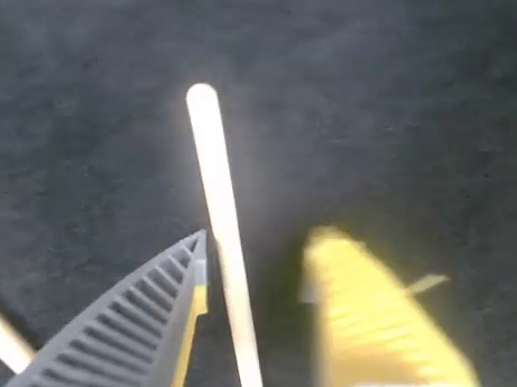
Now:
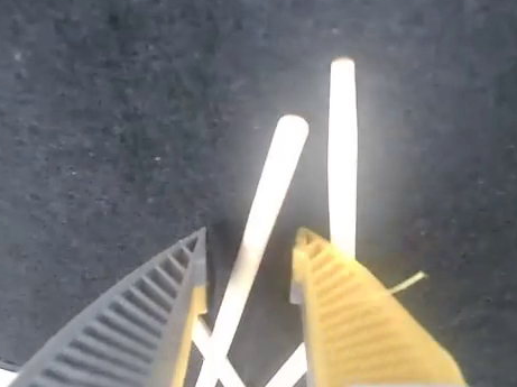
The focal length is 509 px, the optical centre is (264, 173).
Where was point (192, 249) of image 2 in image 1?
on the gripper
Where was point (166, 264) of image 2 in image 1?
on the gripper
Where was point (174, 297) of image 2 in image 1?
on the gripper
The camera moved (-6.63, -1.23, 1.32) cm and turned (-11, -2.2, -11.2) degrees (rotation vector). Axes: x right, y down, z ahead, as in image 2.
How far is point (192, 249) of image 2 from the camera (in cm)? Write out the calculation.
Same point in image 1: it moves with the camera, so can't triangulate
Depth ≈ 11.3 cm
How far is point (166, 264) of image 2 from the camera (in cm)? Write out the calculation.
Same point in image 1: it moves with the camera, so can't triangulate
Depth ≈ 10.7 cm
